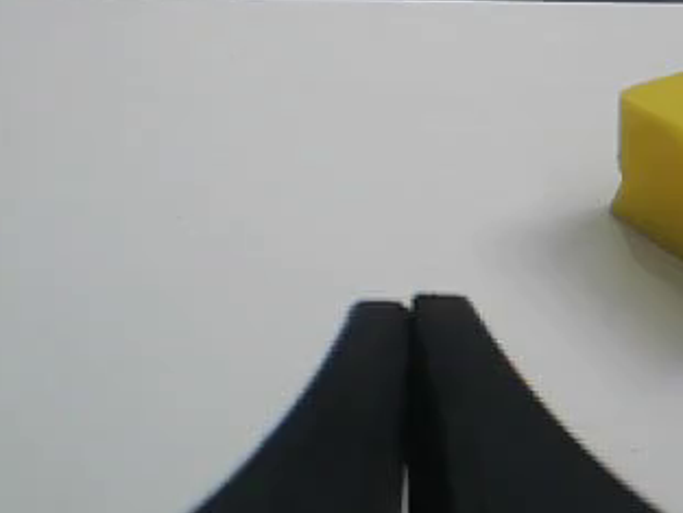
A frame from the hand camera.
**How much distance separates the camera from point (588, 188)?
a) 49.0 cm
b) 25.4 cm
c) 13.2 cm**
a

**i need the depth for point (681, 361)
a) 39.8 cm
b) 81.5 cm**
a

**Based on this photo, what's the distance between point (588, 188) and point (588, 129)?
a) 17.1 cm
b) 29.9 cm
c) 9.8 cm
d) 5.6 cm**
d

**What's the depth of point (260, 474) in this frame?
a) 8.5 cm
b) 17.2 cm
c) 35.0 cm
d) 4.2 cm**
a

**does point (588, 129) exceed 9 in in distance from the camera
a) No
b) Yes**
b

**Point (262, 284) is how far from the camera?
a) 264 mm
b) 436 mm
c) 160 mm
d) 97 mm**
b

